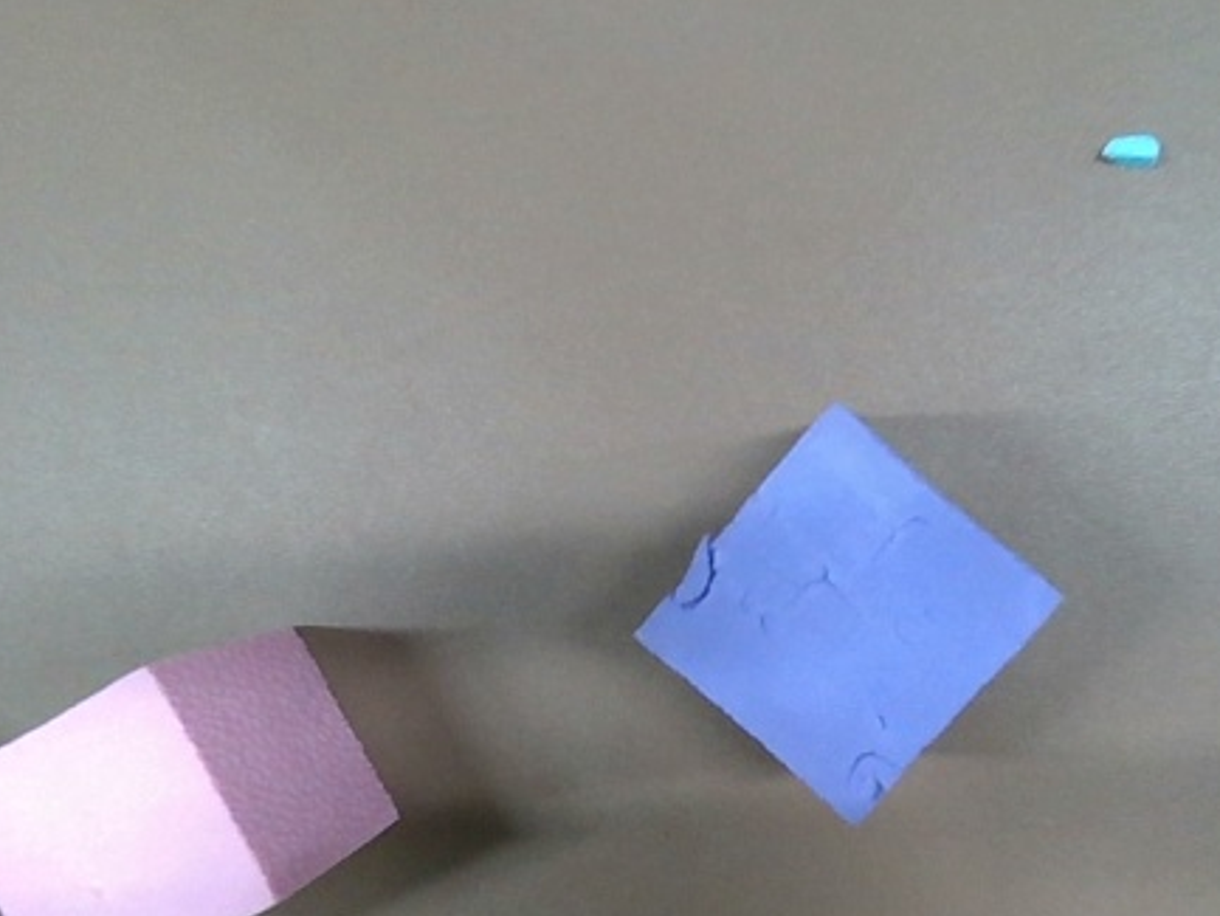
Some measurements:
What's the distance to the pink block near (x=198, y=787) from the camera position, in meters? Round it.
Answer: 0.23 meters
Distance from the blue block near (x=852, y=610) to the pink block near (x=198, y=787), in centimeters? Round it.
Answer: 15 centimeters
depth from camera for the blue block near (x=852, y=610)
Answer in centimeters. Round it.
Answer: 21 centimeters
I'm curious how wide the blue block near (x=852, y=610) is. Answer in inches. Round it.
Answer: 2 inches
